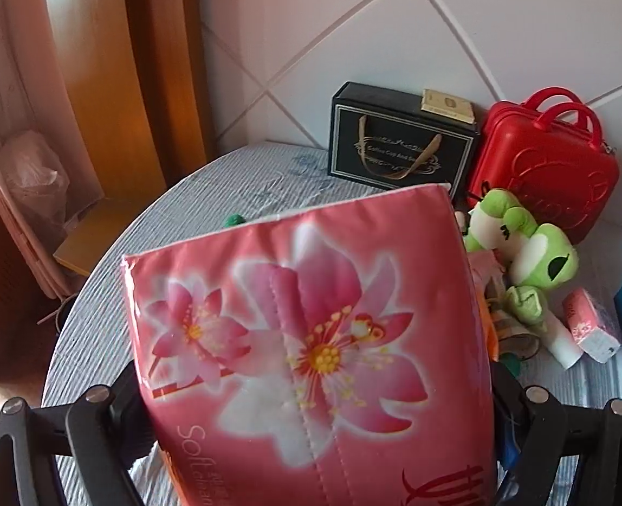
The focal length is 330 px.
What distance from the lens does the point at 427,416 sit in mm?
69

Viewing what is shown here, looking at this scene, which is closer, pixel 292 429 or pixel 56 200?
pixel 292 429

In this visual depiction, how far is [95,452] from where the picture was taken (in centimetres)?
5.3

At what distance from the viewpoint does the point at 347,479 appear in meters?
0.067

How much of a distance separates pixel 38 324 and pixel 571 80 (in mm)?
2088

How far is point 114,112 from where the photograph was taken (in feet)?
2.186

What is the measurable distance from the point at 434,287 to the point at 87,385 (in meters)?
0.506

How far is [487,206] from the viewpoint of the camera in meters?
0.475

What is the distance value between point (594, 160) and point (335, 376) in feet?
2.095

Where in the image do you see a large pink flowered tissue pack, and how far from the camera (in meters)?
[310,356], 0.074 meters

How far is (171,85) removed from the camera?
62.8 centimetres

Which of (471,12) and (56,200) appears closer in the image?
(471,12)

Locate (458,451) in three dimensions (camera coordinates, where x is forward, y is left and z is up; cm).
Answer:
(6.6, -3.6, -5.0)

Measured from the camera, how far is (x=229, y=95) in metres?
0.738

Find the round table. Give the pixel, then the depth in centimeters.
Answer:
(99,301), 47.6 centimeters

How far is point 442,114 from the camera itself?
53.3 centimetres

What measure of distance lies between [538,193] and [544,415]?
577mm

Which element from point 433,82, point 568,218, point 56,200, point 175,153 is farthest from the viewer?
point 56,200

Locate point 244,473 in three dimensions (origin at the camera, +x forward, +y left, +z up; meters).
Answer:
(0.070, 0.017, -0.056)
